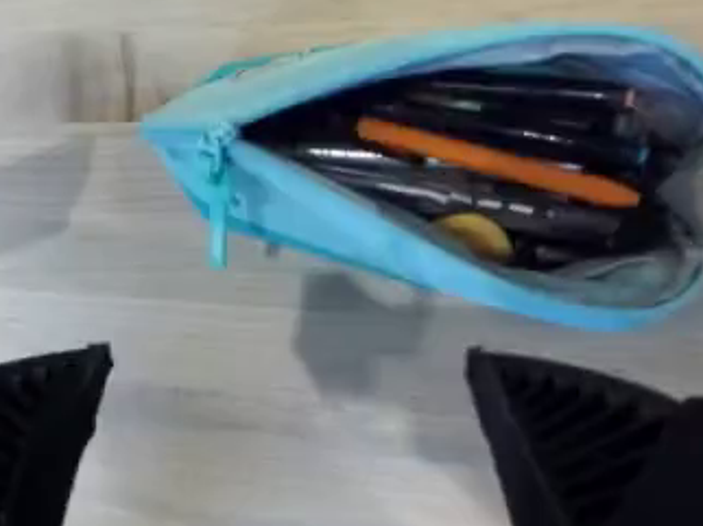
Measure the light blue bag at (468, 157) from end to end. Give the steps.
Actual size: about 21.5 cm
Endpoints: (155, 112), (693, 190)
Size in pixels = sqrt((693 - 155)^2 + (190 - 112)^2) = 544 px
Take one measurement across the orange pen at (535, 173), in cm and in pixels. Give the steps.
Actual size: about 11.4 cm
Endpoints: (356, 125), (638, 201)
Size in pixels = sqrt((638 - 356)^2 + (201 - 125)^2) = 292 px
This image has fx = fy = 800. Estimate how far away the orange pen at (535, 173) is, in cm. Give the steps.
Distance from the camera = focal length * actual size / size in pixels = 800 * 11.4 / 292 = 31.2 cm
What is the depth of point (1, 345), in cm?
45.0
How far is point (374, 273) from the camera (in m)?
0.375
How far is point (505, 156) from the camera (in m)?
0.318
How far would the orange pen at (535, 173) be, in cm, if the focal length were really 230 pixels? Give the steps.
Distance from the camera = focal length * actual size / size in pixels = 230 * 11.4 / 292 = 9.0 cm
